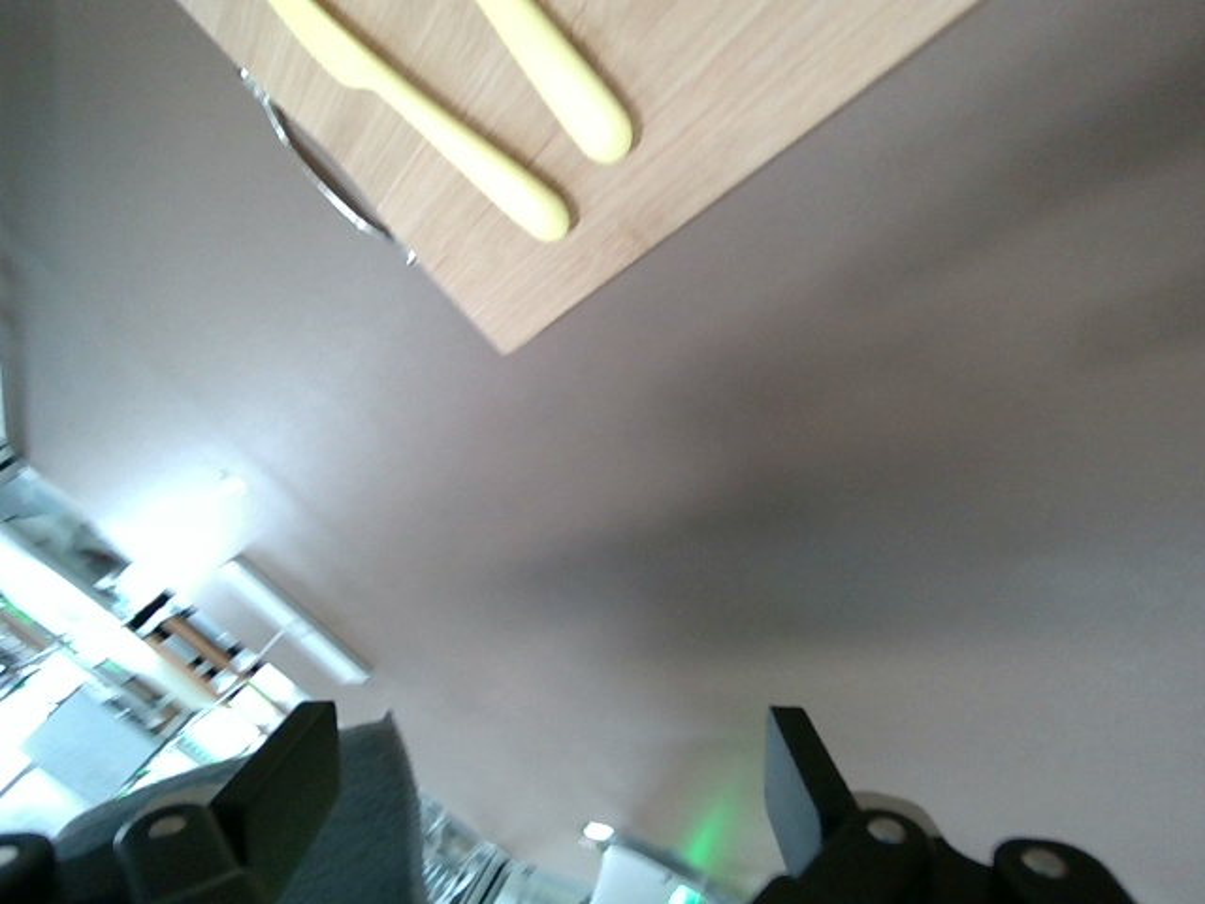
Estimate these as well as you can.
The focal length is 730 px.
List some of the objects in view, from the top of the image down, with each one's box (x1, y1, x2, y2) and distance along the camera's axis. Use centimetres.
- yellow plastic utensil: [269, 0, 570, 241]; 28.2 cm
- yellow plastic utensil: [476, 0, 633, 164]; 24.3 cm
- wooden tray: [181, 0, 975, 352]; 23.1 cm

